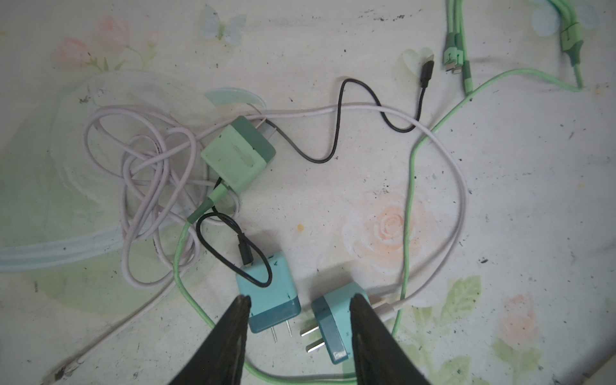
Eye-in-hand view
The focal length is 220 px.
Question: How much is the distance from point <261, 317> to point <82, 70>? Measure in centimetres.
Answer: 24.7 cm

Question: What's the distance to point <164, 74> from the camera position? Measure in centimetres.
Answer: 19.4 cm

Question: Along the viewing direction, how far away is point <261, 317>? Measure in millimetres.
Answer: 162 mm

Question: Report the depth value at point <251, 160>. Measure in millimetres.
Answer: 169 mm

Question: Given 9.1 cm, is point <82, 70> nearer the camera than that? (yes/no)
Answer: no

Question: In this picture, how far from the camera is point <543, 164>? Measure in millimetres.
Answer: 225 mm

